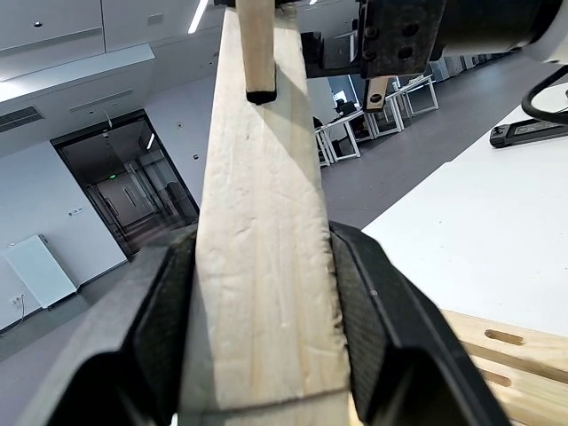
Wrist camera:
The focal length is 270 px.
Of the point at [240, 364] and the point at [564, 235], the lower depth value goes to the point at [240, 364].
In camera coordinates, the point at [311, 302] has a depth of 7.0 cm.
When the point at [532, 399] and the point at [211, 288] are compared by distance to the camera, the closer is the point at [211, 288].
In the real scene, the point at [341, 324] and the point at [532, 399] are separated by 20.5 cm, point to point.
